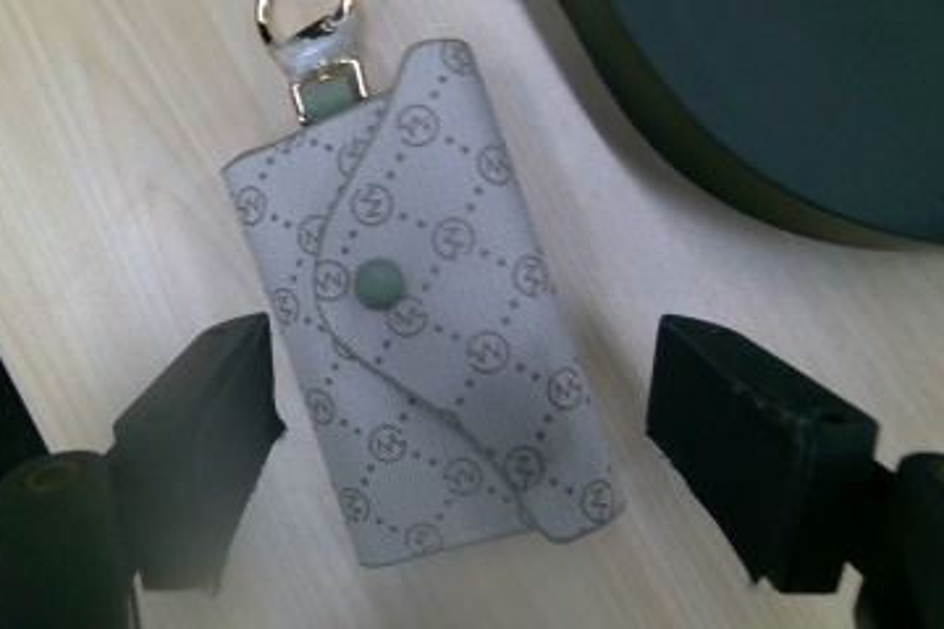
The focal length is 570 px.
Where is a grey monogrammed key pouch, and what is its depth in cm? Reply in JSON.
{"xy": [378, 200], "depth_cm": 11.7}
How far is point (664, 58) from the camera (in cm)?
10.4
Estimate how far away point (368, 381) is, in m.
0.125
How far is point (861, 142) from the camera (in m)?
0.106
